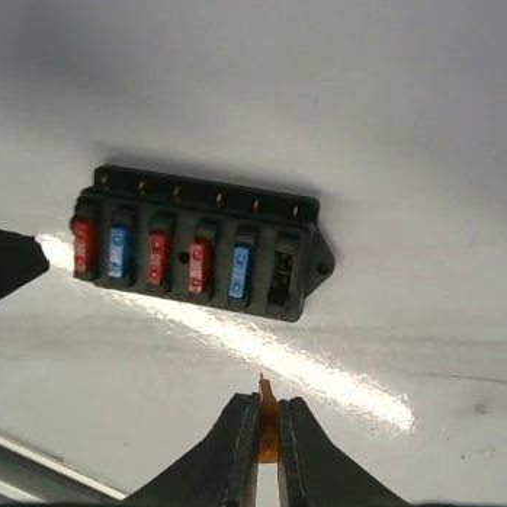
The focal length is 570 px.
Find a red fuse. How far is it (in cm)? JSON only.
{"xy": [198, 278], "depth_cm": 21.4}
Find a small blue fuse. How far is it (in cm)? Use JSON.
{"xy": [243, 252], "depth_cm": 21.0}
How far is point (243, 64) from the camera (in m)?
0.217
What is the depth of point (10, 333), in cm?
28.1
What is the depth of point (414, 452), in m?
0.274
